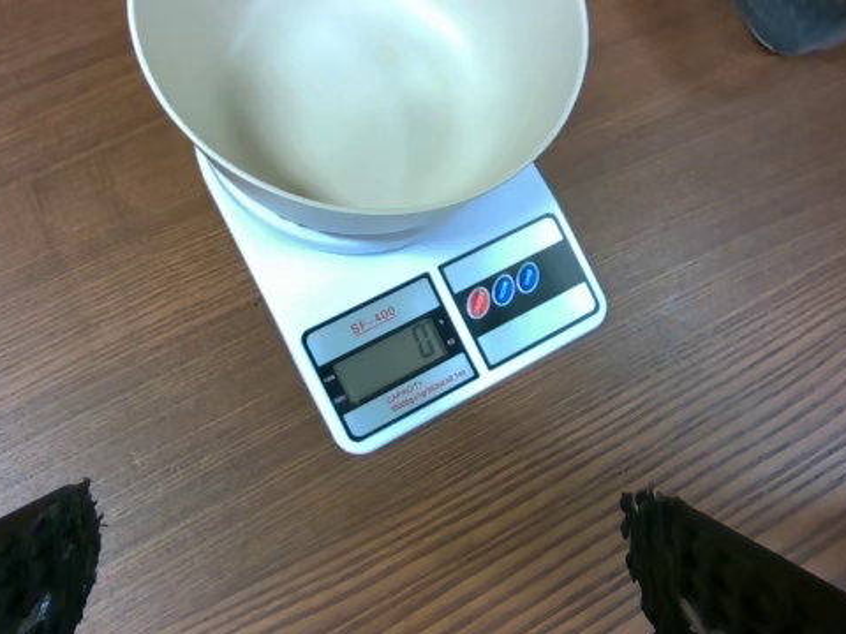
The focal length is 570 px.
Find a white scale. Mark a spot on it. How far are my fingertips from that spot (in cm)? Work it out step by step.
Where the fingertips would meet: pixel (370, 520), depth ≈ 9.5 cm
White scale: pixel (420, 319), depth ≈ 26.9 cm
Forward = object depth − fingertip depth = 26.9 − 9.5 = 17.4 cm
Right of the fingertips ≈ 2.2 cm
Down from the fingertips ≈ -3.3 cm
Straight-line distance = √(forward² + right² + down²) = √(17.4² + 2.2² + (-3.3)²) = 17.8 cm
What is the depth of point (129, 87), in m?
0.297
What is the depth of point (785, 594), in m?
0.065
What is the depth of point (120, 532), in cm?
25.2
